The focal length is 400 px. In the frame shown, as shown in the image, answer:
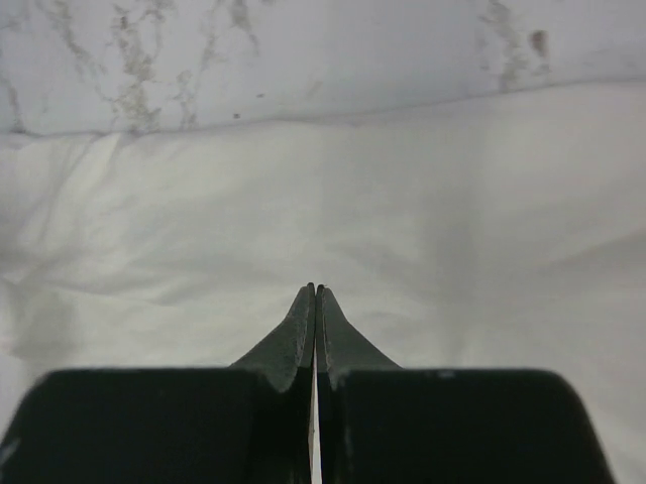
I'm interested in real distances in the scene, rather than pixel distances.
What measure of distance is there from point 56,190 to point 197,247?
170 mm

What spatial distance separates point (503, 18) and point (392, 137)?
8.2 cm

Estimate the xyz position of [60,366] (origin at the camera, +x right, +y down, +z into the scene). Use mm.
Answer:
(-247, 117, 369)

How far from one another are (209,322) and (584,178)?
9.95 inches

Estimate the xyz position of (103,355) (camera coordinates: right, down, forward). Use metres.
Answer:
(-0.191, 0.099, 0.343)

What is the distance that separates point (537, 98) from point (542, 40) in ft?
0.093

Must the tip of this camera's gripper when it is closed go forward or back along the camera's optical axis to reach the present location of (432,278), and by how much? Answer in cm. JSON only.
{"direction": "forward", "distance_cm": 7.7}

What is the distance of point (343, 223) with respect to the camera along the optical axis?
0.245 m

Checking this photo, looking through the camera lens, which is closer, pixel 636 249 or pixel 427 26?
pixel 636 249

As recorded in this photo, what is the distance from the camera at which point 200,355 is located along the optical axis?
299 mm

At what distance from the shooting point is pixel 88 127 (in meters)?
0.334

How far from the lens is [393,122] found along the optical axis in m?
0.229

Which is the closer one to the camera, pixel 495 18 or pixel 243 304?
pixel 495 18

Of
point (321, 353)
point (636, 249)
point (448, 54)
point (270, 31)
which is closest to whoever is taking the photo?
point (321, 353)

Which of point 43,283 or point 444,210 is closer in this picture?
point 444,210

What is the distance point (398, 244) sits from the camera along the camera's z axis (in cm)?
23.3

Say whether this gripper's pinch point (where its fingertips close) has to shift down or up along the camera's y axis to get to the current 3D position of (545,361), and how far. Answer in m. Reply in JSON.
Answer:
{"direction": "down", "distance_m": 0.041}

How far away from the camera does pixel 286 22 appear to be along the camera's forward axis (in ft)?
0.832

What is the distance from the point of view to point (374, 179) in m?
0.236

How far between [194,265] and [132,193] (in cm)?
8.4

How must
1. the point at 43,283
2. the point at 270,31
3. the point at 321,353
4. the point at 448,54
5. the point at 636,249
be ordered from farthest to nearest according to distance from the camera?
the point at 43,283 > the point at 270,31 > the point at 448,54 > the point at 636,249 > the point at 321,353

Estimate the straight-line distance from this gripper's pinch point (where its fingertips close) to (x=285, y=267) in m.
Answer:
0.117

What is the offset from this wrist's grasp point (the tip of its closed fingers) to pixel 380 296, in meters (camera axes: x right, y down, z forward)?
(0.037, 0.012, 0.090)

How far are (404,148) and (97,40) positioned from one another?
10.89 inches

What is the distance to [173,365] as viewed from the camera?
312mm

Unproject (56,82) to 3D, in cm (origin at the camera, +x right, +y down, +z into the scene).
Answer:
(-23.6, -14.3, 34.7)

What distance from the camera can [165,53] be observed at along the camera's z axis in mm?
295
